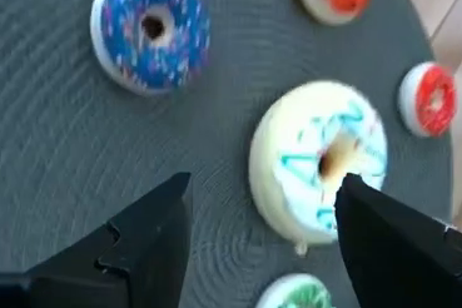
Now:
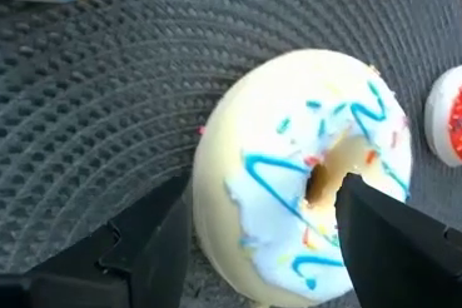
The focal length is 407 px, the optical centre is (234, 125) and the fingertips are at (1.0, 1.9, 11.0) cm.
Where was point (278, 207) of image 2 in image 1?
[303, 183]
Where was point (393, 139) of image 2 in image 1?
[370, 130]
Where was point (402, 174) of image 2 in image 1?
[380, 152]
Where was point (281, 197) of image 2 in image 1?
[303, 177]
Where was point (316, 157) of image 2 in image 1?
[322, 149]
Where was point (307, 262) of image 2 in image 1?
[325, 212]
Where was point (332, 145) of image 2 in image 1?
[331, 141]
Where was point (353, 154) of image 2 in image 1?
[345, 144]
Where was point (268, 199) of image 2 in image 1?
[297, 180]
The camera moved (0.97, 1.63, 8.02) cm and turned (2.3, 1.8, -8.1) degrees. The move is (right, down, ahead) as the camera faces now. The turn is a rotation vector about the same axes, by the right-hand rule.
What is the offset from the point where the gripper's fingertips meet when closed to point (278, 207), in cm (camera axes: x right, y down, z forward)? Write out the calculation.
Match in image 1: (303, 183)
Lens distortion: small
Corrected for the turn = (303, 183) rotated by (-2.3, -1.8, 8.1) degrees = (280, 208)
Shift in x = 280 − 278 = 2 px, too small to triangulate
Estimated depth ≈ 11.2 cm
Right of the camera = (x − centre x) × depth / focal length = (278 − 234) × 11.2 / 407 = 1.2 cm
Down from the camera = (y − centre y) × depth / focal length = (207 − 125) × 11.2 / 407 = 2.3 cm
Offset = (right, down, depth) − fingertips = (1.2, 2.3, 11.2) − (1.0, 1.9, 11.0) = (0.2, 0.4, 0.2) cm
Between the fingers? yes
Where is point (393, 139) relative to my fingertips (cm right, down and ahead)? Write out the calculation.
Match in image 1: (370, 130)
Lens distortion: small
Corrected for the turn = (370, 130) rotated by (-2.3, -1.8, 8.1) degrees = (353, 164)
Shift in x = 353 − 393 = -40 px
Pixels from centre = 353 − 234 = 119 px
Depth = (focal length × move right − pixels from centre × move ahead) / shift = (407 × 0.97 − 119 × 8.02) / (-40) = (394.79 − 954.38) / (-40) = -559.59 / (-40) = 14.0 cm
Right of the camera = (x − centre x) × depth / focal length = (393 − 234) × 14.0 / 407 = 5.5 cm
Down from the camera = (y − centre y) × depth / focal length = (139 − 125) × 14.0 / 407 = 0.5 cm
Offset = (right, down, depth) − fingertips = (5.5, 0.5, 14.0) − (1.0, 1.9, 11.0) = (4.5, -1.4, 3.0) cm
Between the fingers? no
